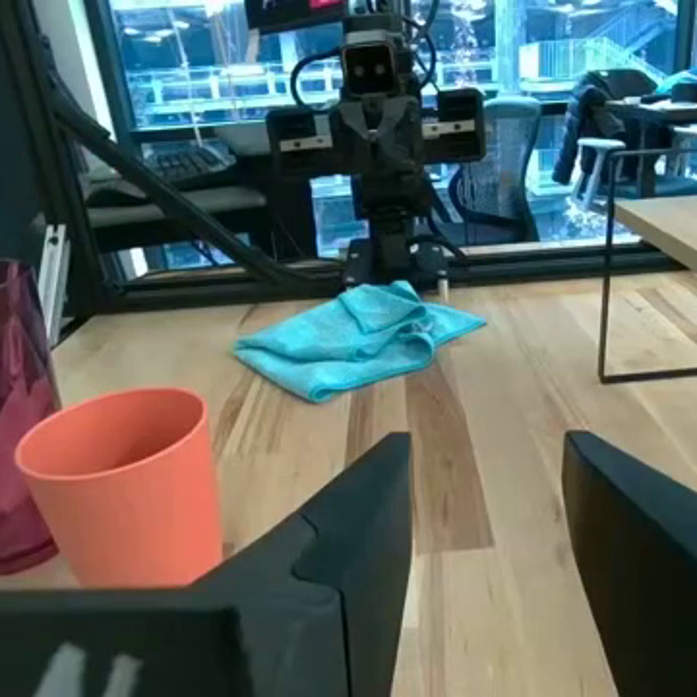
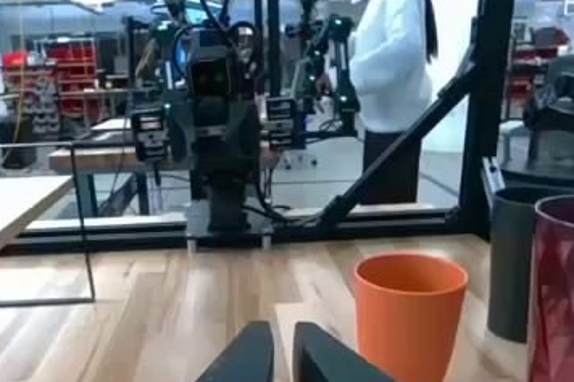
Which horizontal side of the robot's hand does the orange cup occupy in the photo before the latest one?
Left.

